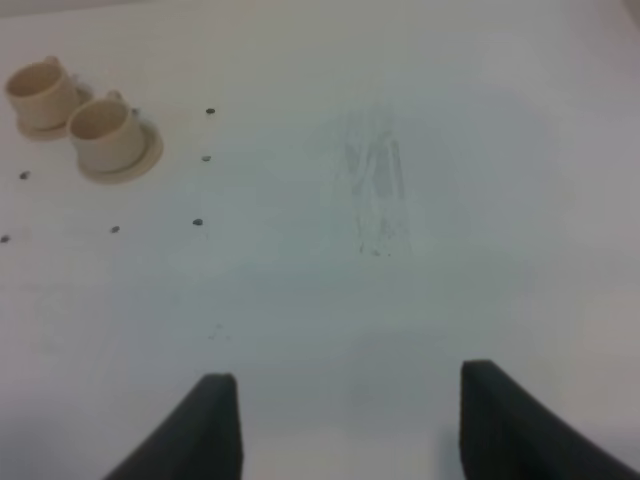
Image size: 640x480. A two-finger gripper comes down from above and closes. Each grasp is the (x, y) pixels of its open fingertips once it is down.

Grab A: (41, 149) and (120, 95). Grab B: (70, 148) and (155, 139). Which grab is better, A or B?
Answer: B

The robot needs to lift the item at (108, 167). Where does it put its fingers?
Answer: [[67, 162], [153, 127]]

